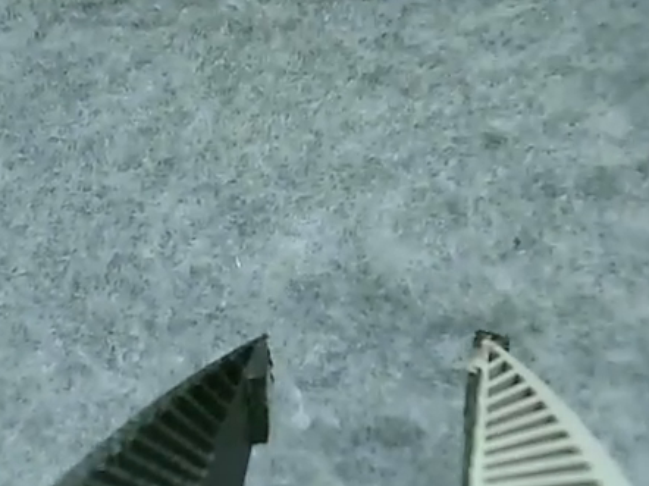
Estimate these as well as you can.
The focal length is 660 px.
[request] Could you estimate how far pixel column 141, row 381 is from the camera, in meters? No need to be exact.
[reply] 0.15 m
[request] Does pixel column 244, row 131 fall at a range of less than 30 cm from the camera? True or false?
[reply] True
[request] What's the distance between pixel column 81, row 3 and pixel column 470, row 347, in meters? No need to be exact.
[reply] 0.14 m
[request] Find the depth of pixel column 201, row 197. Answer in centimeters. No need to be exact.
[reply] 16 cm
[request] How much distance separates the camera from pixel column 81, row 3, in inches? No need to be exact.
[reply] 7 in
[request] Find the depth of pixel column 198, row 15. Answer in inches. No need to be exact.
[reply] 7 in
